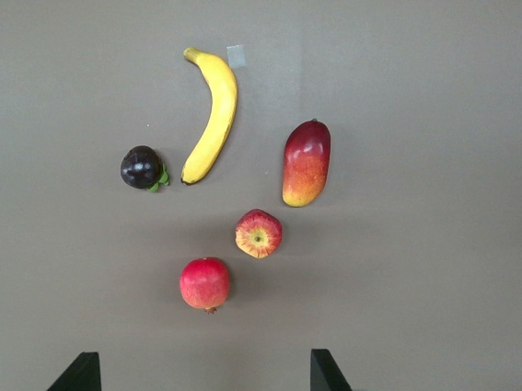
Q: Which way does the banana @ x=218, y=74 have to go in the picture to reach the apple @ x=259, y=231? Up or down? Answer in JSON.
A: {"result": "down"}
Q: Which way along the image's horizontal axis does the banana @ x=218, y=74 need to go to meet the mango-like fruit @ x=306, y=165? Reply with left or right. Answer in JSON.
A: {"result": "right"}
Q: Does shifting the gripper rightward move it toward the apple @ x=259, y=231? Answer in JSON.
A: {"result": true}
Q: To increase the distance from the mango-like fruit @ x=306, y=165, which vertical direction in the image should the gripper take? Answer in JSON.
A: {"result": "down"}
